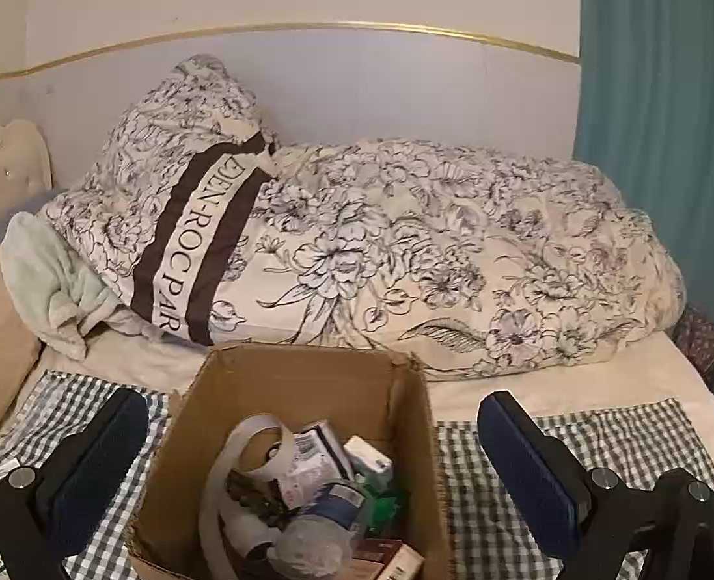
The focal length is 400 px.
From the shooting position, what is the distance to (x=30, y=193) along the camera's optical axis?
1129mm

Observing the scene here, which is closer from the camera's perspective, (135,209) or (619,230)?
(135,209)

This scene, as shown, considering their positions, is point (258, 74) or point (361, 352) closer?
point (361, 352)

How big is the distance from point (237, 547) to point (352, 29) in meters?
1.231

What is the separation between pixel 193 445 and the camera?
34.7 cm

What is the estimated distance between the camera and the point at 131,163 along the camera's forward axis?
2.240 ft

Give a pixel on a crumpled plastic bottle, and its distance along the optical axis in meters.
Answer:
[321,539], 0.274 meters

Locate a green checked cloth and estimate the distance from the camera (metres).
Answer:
[510, 562], 0.339 metres

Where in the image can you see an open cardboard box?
(406, 419)

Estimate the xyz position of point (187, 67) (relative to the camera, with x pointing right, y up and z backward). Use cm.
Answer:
(-40.2, 54.8, -81.2)

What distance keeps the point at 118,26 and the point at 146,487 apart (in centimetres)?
145.7

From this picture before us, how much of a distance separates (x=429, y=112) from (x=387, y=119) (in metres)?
0.130

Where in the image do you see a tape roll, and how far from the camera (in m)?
[263,441], 0.469 m

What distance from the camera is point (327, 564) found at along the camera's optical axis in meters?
0.272

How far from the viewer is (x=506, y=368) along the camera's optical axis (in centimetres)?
58.1

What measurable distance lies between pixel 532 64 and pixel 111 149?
1.204m

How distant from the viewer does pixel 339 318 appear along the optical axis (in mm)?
542

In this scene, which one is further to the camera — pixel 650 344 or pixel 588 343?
pixel 650 344

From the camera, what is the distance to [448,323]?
0.561 metres

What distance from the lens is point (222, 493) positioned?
0.368 m

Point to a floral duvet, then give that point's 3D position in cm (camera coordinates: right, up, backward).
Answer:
(458, 250), at (16.2, 6.2, -62.1)

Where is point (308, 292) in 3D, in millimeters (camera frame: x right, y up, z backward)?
(-65, -3, -537)
